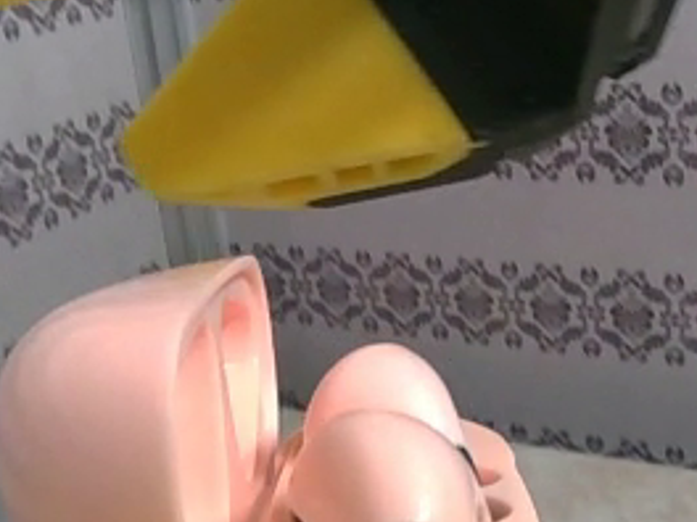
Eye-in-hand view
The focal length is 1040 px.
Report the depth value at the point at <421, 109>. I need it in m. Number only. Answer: 0.192
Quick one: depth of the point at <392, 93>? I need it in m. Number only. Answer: 0.193
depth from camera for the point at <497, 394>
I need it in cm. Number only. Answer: 79.7
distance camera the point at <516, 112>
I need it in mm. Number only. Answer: 190
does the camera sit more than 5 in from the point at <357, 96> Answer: yes
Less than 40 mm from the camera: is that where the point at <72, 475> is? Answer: no
